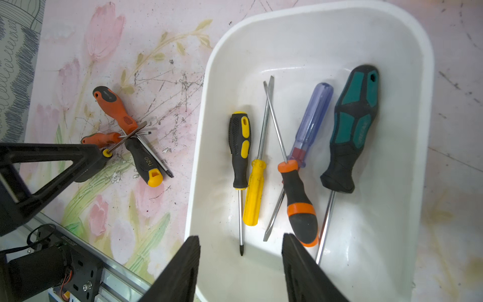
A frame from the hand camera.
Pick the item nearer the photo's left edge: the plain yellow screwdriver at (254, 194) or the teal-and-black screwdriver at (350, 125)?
The plain yellow screwdriver
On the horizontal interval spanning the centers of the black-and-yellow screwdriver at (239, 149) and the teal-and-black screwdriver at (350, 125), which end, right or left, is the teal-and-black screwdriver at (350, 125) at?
Right
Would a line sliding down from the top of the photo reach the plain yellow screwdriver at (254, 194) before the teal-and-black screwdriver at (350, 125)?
No
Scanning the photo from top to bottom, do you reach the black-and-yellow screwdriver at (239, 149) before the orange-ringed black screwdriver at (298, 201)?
Yes
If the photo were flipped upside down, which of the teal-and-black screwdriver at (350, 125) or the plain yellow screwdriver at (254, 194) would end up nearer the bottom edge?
The teal-and-black screwdriver
